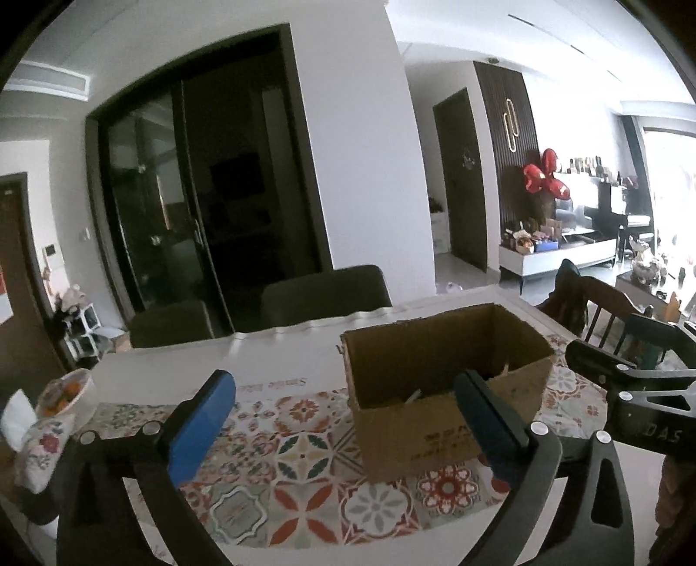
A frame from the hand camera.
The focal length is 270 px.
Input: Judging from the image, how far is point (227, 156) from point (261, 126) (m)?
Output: 0.27 metres
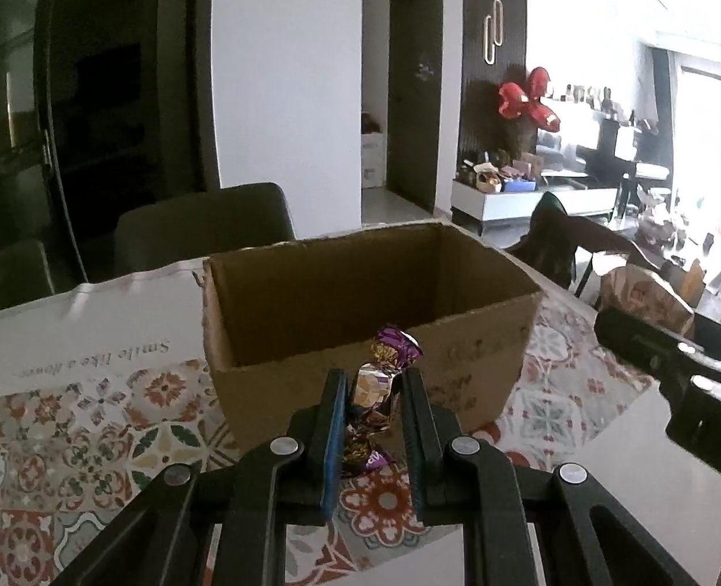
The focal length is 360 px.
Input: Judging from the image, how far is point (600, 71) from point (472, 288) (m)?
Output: 3.90 metres
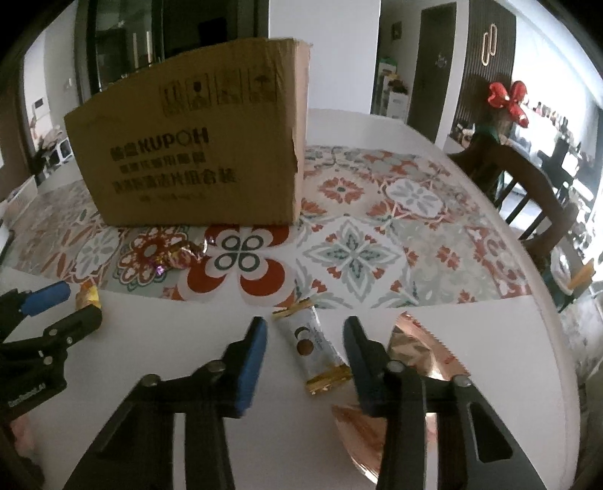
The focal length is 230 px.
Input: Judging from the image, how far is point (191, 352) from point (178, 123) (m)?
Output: 0.15 metres
